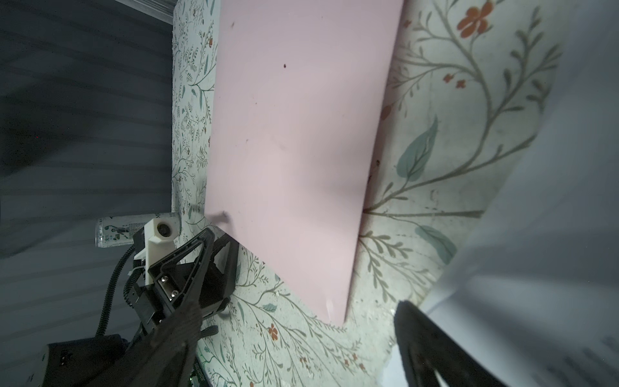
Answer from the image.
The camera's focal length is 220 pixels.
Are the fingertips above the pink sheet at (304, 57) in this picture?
no
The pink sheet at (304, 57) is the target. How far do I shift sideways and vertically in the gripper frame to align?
right 0.6 cm, then up 9.7 cm
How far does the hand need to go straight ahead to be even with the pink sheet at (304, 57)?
12.9 cm
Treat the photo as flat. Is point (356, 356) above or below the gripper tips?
below
